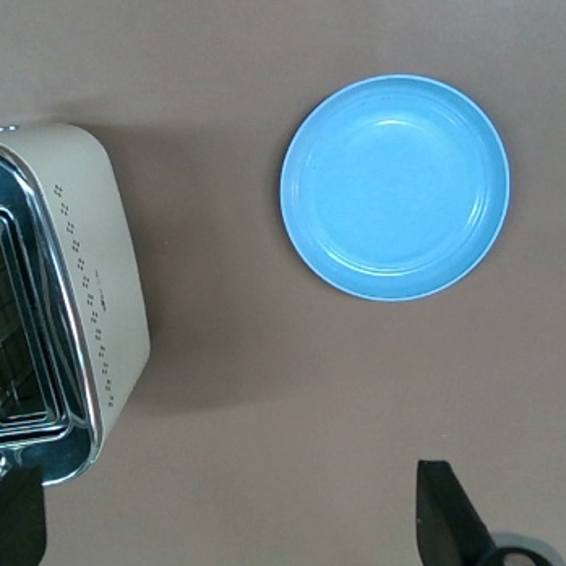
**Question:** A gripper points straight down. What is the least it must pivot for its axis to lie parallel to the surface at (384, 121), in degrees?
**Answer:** 84

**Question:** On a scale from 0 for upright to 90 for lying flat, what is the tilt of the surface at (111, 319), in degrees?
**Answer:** 1

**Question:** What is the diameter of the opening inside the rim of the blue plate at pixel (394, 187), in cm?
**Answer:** 18.6

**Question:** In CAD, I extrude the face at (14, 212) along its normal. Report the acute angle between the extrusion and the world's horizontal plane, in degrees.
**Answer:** 82

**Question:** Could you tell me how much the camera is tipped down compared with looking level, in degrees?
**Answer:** 72

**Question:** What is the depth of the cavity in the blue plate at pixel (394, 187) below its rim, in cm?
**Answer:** 1.3

